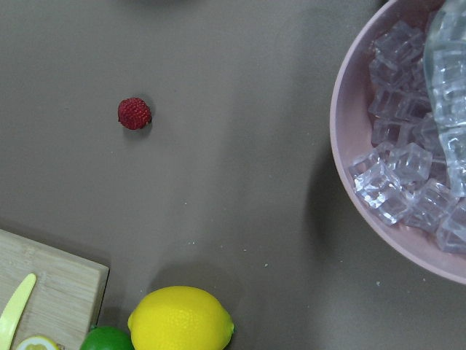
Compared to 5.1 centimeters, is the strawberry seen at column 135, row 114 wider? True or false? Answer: false
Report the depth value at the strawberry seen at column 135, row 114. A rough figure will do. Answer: About 32 centimeters.
